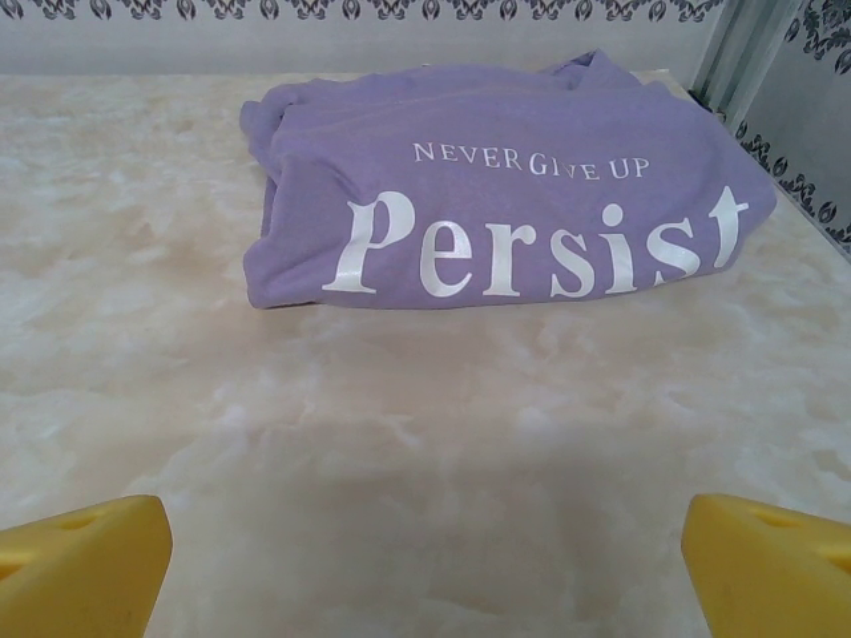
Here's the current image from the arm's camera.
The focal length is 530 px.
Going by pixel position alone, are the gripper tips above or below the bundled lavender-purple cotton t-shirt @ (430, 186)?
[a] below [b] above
a
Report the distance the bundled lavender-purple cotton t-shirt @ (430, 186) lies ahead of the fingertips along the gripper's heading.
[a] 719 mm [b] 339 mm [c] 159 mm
c
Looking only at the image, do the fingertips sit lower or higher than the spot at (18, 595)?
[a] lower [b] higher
b
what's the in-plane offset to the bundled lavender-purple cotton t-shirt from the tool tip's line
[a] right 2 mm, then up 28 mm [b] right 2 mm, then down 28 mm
a
